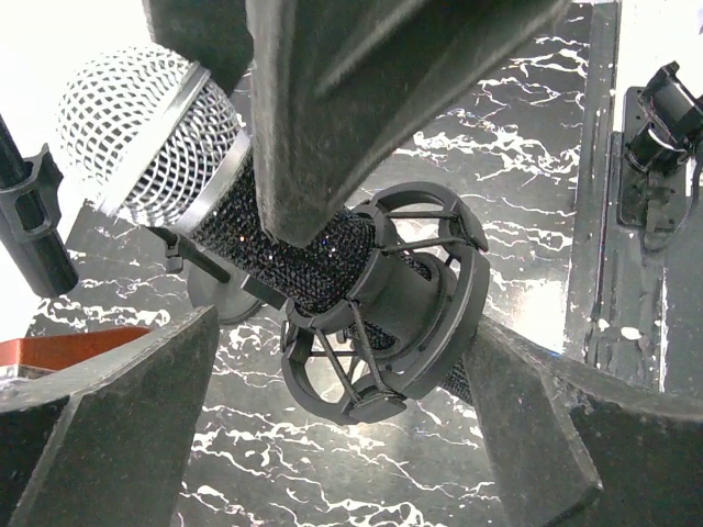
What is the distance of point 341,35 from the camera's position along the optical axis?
80 millimetres

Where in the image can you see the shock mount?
(401, 291)

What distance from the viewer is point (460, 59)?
0.301ft

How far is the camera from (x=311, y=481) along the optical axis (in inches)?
19.08

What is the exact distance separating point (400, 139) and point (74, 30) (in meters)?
0.730

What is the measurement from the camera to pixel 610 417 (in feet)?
0.218

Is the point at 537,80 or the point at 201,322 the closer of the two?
the point at 201,322

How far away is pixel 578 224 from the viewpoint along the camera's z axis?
1.723 feet

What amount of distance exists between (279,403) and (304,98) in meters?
0.483

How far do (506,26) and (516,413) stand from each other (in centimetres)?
8.5

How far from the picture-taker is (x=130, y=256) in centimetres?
62.2

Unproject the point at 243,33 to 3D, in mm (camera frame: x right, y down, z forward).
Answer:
(-35, -81, 148)

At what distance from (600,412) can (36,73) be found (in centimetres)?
74.2

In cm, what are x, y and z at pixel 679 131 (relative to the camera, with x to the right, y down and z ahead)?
(34.4, -13.9, 43.5)

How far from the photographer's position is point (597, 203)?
1.735 ft

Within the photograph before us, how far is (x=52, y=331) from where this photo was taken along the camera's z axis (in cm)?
60.6

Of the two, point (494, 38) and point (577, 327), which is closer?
point (494, 38)
